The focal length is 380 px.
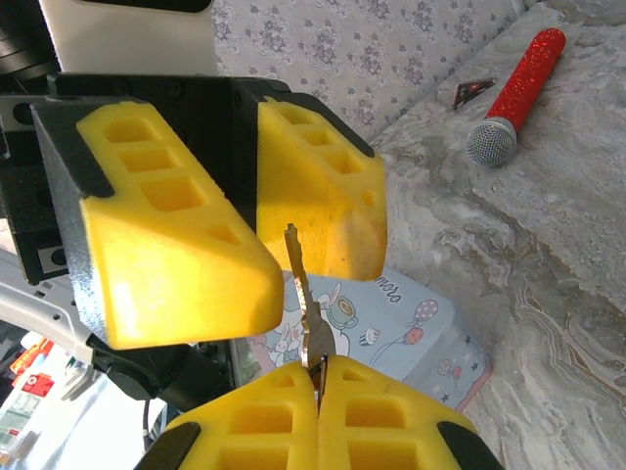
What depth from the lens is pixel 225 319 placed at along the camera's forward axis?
0.234 ft

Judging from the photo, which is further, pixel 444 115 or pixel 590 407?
pixel 444 115

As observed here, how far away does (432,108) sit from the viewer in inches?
24.01

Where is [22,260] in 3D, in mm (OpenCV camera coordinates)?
(-90, 8, 117)

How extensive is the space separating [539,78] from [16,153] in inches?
20.09

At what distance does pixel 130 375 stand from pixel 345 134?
0.341 metres

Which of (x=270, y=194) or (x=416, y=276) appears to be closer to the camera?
(x=270, y=194)

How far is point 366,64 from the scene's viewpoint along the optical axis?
0.659m

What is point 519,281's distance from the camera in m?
0.311

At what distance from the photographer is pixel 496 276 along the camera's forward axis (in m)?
0.327

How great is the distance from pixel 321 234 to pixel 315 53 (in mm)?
603

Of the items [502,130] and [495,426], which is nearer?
[495,426]

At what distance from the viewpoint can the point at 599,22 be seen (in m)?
0.492

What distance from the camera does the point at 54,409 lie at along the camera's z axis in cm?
68.5

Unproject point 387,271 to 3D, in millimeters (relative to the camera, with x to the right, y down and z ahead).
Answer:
(57, 28, 299)

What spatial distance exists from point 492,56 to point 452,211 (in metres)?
0.352

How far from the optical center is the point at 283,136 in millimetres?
110

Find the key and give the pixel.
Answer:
(304, 317)
